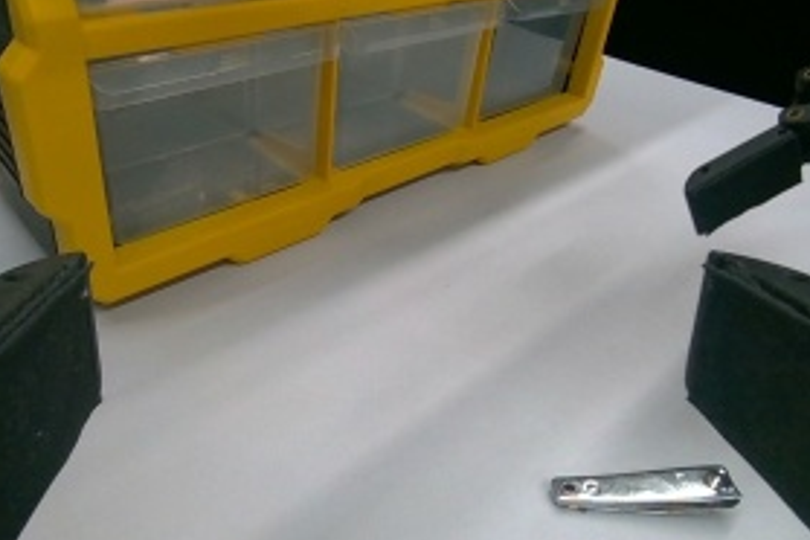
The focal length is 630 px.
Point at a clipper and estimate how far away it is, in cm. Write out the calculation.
Pixel: (645, 489)
Endpoints: (553, 499), (735, 485)
Apparent span = sqrt((735 - 553)^2 + (499 - 485)^2) = 183 px
True span: about 6.0 cm
Distance from the camera = focal length * true span / apparent span = 630 * 6.0 / 183 = 20.7 cm
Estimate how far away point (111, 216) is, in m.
0.257
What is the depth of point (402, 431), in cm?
22.4
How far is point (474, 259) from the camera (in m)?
0.317
